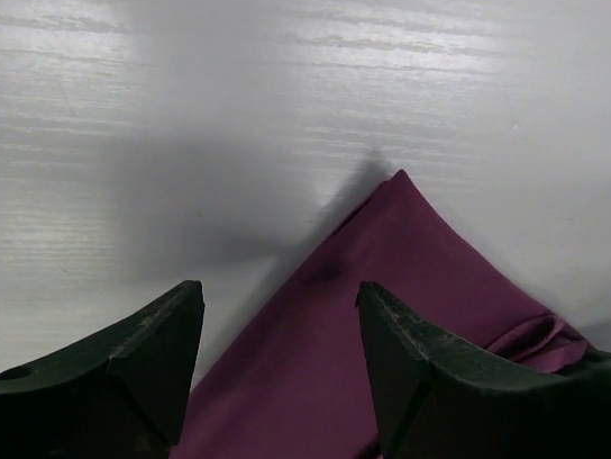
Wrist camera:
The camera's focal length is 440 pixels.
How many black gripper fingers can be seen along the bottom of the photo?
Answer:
There are two gripper fingers in view.
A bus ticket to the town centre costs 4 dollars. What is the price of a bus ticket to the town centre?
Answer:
4 dollars
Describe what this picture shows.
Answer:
A dark maroon cloth lies on a shiny pale surface, with two black gripper fingers reaching in from the bottom edge.
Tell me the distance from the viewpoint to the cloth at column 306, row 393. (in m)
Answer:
From the viewpoint of this photo, the cloth at column 306, row 393 is 0.191m away.
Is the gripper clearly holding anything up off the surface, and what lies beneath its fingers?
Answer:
It isn't clearly holding anything up, but a piece of fabric lies beneath its fingers.
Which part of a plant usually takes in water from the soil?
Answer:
The roots
